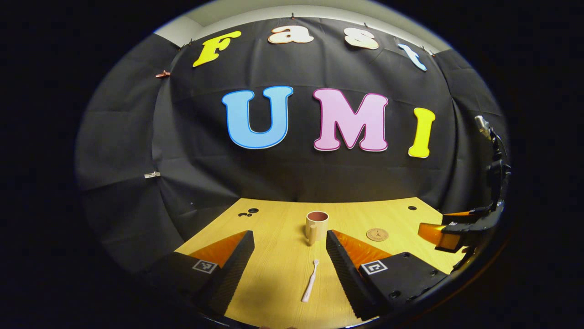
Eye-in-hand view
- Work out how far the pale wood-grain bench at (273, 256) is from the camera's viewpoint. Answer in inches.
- 14.4 in.
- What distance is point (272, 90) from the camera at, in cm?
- 53.0 cm.
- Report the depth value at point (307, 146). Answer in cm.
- 61.7 cm.
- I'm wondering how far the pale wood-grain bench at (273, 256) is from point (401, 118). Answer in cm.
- 82.8 cm.
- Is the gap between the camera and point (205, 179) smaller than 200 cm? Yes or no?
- Yes.
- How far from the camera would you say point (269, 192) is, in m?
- 0.730 m.
